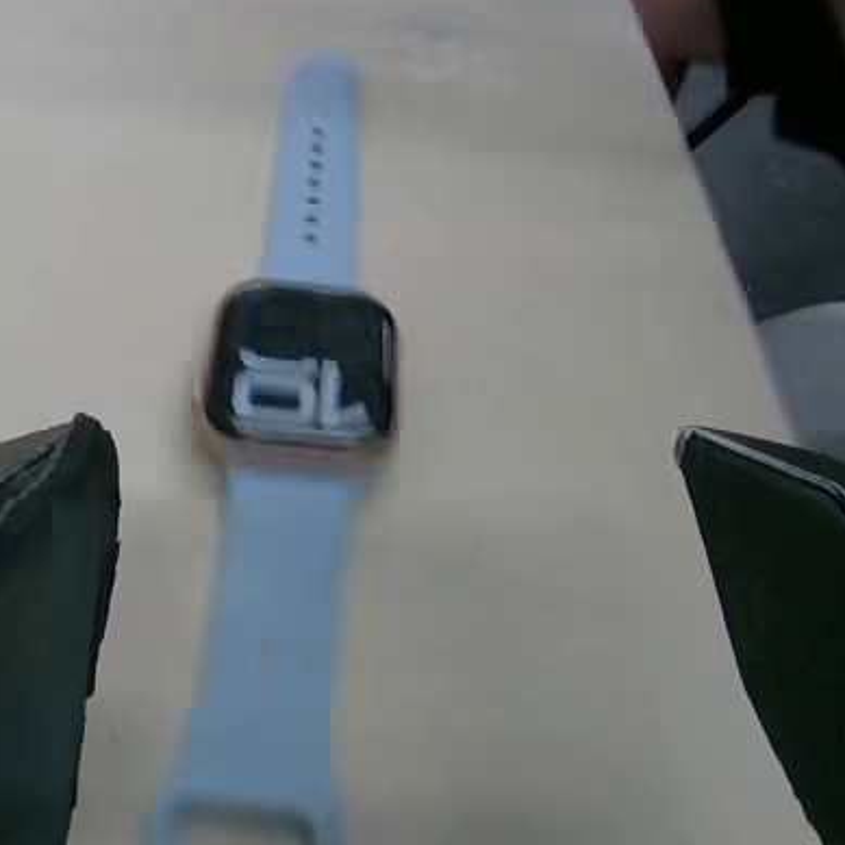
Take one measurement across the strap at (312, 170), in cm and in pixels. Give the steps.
Physical size ≈ 2.1 cm
Endpoints: (276, 169), (356, 172)
Size in the image = √((356 − 276)² + (172 − 169)²) = 80 px
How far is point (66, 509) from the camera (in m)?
0.078
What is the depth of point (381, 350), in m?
0.168
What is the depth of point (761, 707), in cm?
8.3
